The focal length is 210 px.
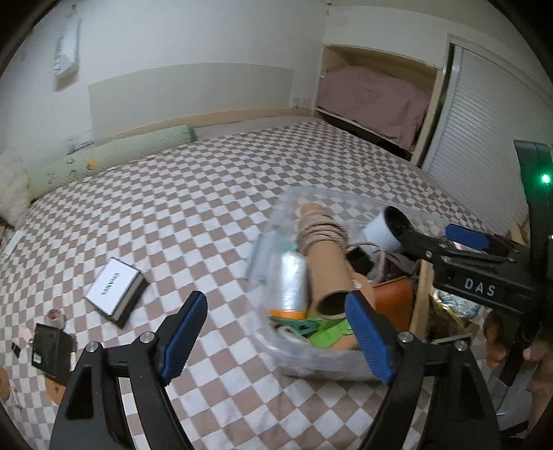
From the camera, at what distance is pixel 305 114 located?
1316 millimetres

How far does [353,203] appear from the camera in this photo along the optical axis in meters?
0.33

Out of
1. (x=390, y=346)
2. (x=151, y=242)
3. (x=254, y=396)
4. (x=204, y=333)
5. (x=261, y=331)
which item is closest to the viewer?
(x=390, y=346)

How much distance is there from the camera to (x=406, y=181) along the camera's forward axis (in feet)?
2.67

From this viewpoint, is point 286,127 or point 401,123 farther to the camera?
point 286,127

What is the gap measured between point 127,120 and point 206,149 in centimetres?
45.0

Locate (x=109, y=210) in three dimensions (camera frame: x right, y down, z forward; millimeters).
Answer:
(-513, -84, 513)

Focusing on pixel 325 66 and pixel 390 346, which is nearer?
pixel 390 346

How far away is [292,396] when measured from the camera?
262 mm

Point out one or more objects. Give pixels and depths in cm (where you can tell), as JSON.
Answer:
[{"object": "rope-wound cardboard tube", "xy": [325, 256]}, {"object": "clear plastic container", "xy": [294, 363]}, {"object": "white-labelled box", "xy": [116, 291], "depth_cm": 30.3}, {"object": "small black box", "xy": [48, 350]}, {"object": "checkered bed", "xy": [207, 194], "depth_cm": 61.0}, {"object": "foil roll", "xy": [292, 280], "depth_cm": 23.7}]

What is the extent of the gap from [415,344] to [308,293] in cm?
17.6

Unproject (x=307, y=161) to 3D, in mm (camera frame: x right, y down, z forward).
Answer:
(133, -315, 829)

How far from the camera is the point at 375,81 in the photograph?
0.89m

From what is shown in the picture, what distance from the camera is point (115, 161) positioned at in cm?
68.2

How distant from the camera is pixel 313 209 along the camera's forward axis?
0.29 m

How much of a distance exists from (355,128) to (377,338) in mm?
1450

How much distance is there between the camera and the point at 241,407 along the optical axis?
0.24 metres

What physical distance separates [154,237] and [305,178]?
0.53 meters
